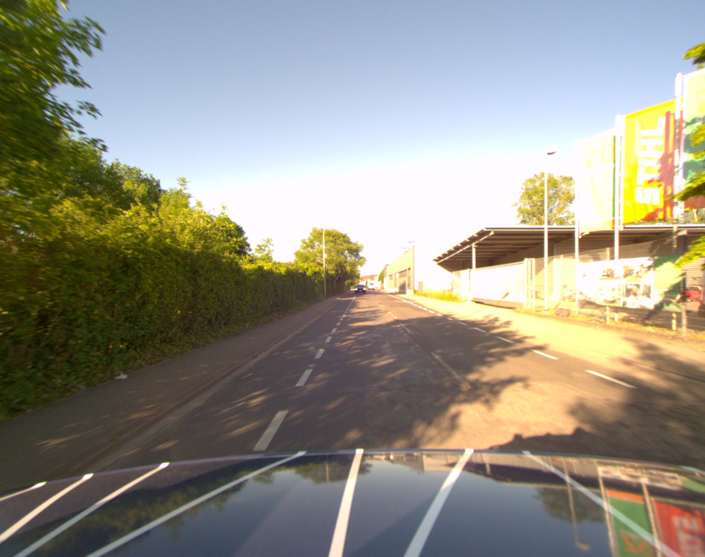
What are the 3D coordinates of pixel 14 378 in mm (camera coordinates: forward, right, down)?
(4410, -4495, 1337)

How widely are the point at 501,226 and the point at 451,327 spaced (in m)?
14.7

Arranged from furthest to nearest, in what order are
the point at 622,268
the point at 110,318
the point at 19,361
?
the point at 622,268, the point at 110,318, the point at 19,361

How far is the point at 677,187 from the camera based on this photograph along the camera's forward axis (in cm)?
850

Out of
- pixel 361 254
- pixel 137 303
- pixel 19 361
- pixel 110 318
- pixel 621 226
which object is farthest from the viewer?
pixel 361 254

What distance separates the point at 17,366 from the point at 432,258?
46983mm

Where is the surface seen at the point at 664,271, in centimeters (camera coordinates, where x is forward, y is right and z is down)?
(849, 837, -19)

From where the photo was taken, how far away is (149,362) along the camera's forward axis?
6652 millimetres

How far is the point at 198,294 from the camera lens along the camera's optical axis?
8.62m

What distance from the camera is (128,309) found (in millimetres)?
6354

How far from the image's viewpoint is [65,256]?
530cm

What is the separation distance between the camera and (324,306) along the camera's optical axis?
81.0 ft

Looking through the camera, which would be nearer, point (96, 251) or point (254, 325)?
point (96, 251)

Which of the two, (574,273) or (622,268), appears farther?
(574,273)

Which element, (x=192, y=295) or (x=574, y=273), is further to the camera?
(x=574, y=273)

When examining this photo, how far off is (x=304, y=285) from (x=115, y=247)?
59.4 feet

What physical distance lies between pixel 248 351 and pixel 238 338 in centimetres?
215

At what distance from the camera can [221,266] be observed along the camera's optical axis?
9.82m

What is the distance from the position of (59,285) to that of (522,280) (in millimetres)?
17951

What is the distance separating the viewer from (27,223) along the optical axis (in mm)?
4647

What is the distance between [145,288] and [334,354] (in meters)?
4.23

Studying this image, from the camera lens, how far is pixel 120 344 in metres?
5.96

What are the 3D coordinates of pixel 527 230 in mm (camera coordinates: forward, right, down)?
(24611, 13432, -3657)
